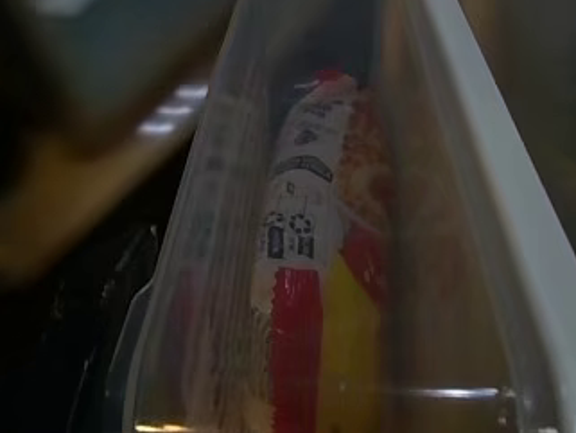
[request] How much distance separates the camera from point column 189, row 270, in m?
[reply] In this image, the depth of point column 189, row 270 is roughly 0.097 m.
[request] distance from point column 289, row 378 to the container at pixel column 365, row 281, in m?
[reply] Between point column 289, row 378 and the container at pixel column 365, row 281, the distance is 0.024 m.
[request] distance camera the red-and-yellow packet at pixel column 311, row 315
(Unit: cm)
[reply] The range from the camera to the red-and-yellow packet at pixel column 311, row 315 is 9.8 cm.
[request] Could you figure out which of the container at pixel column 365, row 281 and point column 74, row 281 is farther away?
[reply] Of the container at pixel column 365, row 281 and point column 74, row 281, the one farther from the camera is the container at pixel column 365, row 281.
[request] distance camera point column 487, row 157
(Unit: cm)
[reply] From where the picture was taken, point column 487, row 157 is about 9.8 cm away.
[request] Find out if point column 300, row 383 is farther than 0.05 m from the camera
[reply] Yes
